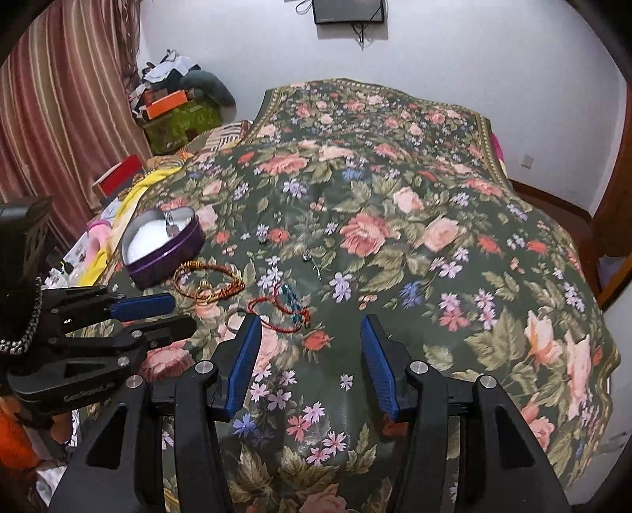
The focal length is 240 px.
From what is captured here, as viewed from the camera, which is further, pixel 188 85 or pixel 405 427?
pixel 188 85

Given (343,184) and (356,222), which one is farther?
(343,184)

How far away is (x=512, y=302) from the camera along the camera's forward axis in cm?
10.9

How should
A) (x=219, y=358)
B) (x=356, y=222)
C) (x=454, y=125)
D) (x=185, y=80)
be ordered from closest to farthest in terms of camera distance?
(x=219, y=358), (x=356, y=222), (x=454, y=125), (x=185, y=80)

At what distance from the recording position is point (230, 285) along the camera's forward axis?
0.207 m

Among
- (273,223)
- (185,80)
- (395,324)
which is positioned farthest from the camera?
(185,80)

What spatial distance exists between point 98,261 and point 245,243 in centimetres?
42.3

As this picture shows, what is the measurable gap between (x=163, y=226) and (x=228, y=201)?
0.285 feet

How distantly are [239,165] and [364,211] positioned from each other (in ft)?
0.670

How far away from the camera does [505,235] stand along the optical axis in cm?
15.5

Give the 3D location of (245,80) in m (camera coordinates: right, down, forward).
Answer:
(-0.443, -1.278, 1.333)

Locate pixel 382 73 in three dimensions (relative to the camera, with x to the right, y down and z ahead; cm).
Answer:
(44.0, -111.2, 107.8)

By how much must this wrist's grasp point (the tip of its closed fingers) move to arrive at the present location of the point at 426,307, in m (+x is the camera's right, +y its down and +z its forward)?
(0.069, -0.009, 0.003)

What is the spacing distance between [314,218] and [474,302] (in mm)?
180

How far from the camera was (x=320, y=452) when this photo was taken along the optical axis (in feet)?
0.341

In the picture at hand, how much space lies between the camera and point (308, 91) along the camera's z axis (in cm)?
64.3

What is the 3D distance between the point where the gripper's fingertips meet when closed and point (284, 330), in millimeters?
58

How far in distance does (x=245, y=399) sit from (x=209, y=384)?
82mm

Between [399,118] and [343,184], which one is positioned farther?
[399,118]

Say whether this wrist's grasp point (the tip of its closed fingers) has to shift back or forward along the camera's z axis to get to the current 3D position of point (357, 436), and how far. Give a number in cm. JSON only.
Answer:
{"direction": "back", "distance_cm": 2.3}

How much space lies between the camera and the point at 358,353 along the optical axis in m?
0.144

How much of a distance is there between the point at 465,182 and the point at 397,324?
21.1 centimetres

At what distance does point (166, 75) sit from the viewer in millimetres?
1040

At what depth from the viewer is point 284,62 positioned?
1.181 meters

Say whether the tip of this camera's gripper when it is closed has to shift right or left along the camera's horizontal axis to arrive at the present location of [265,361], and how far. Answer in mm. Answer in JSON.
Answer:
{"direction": "left", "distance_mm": 32}

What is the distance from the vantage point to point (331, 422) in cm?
11.7

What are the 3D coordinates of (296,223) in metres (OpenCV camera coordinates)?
(-0.013, -0.039, 0.255)
